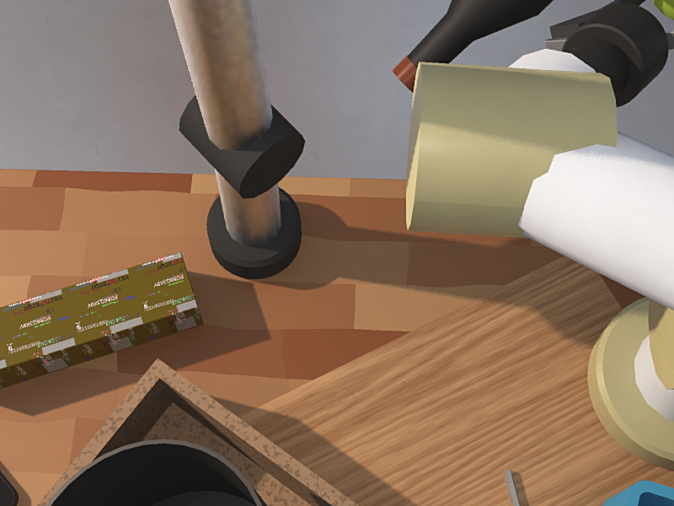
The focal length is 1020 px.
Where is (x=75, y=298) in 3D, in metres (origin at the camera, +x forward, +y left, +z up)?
(0.791, 0.203, -0.036)

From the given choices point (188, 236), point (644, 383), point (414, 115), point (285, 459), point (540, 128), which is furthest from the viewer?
point (188, 236)

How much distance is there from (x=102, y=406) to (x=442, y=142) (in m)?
0.379

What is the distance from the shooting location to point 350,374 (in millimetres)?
816

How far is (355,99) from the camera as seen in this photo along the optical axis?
1602 millimetres

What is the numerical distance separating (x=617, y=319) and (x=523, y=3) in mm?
259

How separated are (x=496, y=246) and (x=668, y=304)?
28.7 cm

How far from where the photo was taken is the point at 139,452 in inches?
27.43

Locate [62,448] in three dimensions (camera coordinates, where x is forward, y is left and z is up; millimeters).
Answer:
(790, 212, -151)

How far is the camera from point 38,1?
1.658 m

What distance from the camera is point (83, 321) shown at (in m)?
0.784

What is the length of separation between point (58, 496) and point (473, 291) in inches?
14.37

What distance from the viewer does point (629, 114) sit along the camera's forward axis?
160.2cm

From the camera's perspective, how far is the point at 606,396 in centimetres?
77.9

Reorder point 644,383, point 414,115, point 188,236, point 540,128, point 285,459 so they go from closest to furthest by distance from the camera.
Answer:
point 540,128 < point 414,115 < point 285,459 < point 644,383 < point 188,236

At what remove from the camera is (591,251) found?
58.3cm

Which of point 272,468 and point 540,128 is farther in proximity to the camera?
point 272,468

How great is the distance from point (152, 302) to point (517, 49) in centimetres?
102.3

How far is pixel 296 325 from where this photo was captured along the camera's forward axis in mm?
832

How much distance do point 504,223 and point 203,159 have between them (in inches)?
39.57

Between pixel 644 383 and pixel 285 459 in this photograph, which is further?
pixel 644 383

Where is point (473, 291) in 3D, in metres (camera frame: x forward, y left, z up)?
(0.846, -0.113, -0.032)
